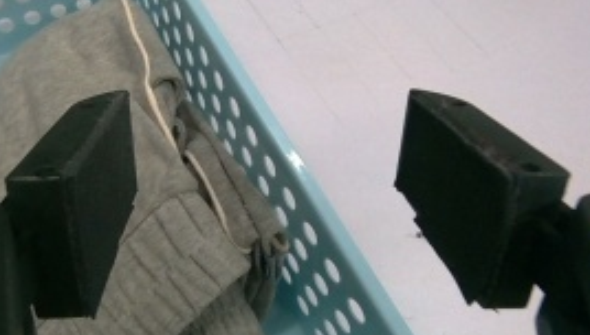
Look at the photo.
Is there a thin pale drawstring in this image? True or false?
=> True
